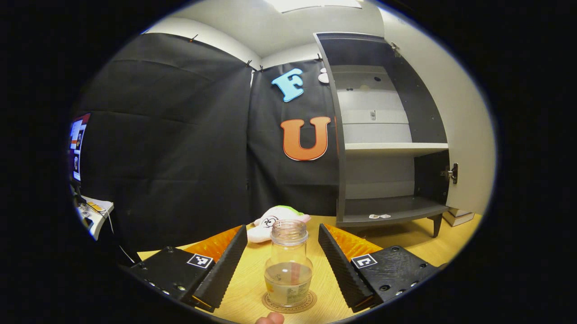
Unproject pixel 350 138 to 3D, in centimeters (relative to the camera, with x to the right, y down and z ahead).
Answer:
(29.9, -12.4, 60.8)

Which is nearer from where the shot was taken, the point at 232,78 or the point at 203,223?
the point at 203,223

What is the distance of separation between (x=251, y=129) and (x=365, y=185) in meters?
0.873

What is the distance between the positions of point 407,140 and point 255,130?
3.186ft

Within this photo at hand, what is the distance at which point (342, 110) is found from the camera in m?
0.628

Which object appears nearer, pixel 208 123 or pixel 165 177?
pixel 165 177

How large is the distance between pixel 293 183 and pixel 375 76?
920mm

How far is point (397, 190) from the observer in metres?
0.491

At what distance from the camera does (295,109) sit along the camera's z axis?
0.981 m

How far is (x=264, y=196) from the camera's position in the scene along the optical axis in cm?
98.3

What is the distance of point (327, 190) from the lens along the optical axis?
2.640 feet

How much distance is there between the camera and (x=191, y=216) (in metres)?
0.707

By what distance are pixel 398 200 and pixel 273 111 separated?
102.4cm

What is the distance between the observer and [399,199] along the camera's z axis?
43.7 centimetres

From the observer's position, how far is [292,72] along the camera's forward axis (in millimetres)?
1041

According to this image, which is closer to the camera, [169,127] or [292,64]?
[169,127]

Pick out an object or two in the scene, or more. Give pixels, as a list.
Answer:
- bottle (289, 269)

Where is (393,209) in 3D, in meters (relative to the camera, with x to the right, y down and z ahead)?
(0.337, 0.165, 0.337)
